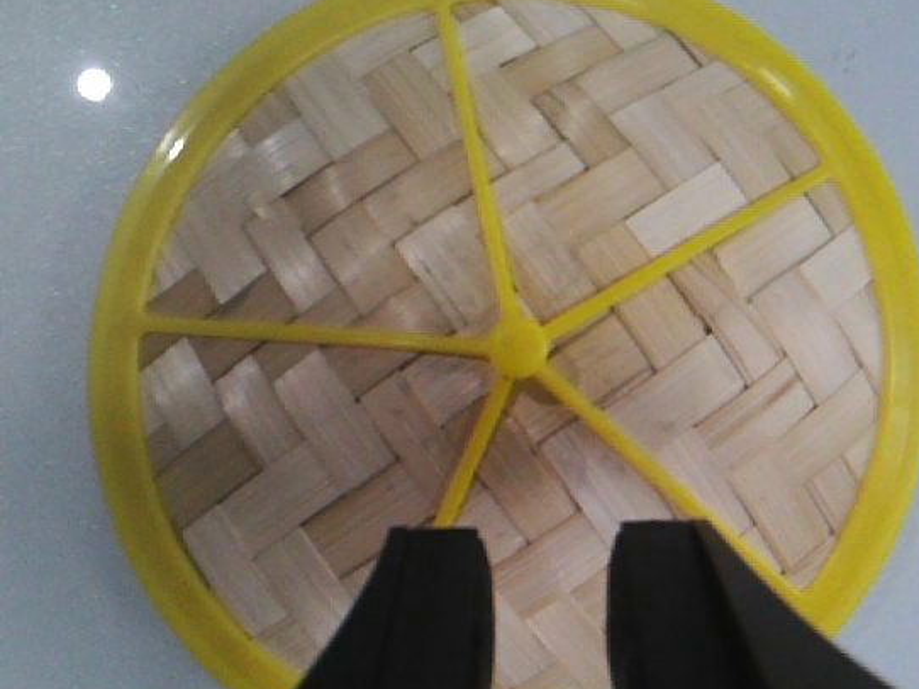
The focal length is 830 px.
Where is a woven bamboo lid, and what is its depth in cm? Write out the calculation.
Location: (517, 274)
Endpoints: (161, 243), (865, 473)
Size in the image = √((865 - 161)² + (473 - 243)²) = 741 px
Real size ≈ 19.0 cm
Distance from the camera = focal length × real size / size in the image = 830 × 19.0 / 741 = 21.3 cm
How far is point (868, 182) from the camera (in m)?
0.226
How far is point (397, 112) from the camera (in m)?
0.212
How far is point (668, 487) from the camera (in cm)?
20.3
